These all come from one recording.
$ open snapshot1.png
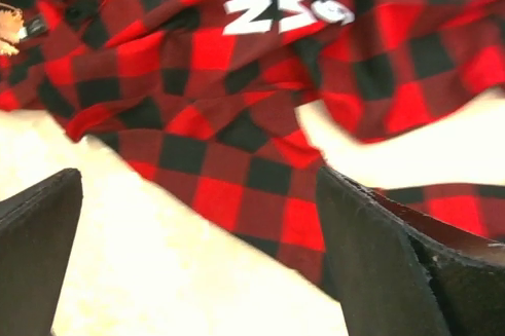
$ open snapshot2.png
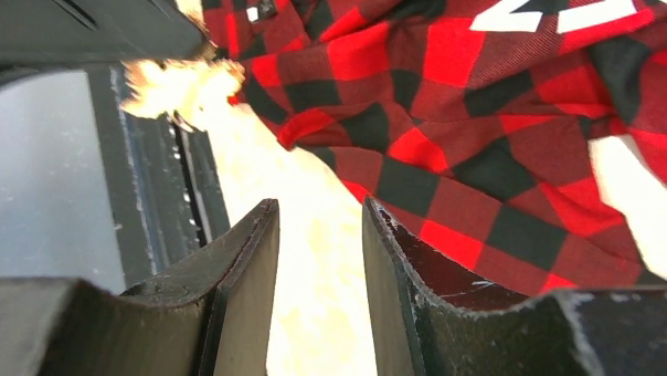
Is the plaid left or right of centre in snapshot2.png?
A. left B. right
B

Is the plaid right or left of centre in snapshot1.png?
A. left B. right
A

